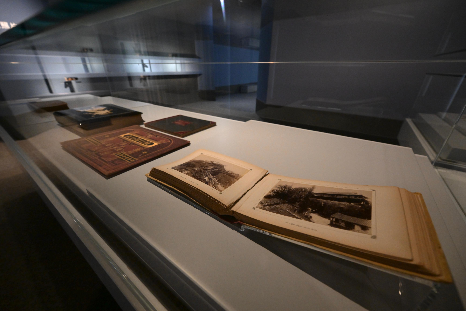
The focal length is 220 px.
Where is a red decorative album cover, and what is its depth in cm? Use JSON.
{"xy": [121, 148], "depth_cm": 74.0}
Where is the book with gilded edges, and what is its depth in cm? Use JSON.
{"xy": [313, 212], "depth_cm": 39.9}
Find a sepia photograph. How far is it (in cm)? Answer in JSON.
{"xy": [322, 205], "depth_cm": 41.6}
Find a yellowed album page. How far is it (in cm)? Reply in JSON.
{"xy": [332, 213], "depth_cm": 39.4}
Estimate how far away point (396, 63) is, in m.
0.996
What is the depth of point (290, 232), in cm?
35.5
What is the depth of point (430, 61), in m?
0.919
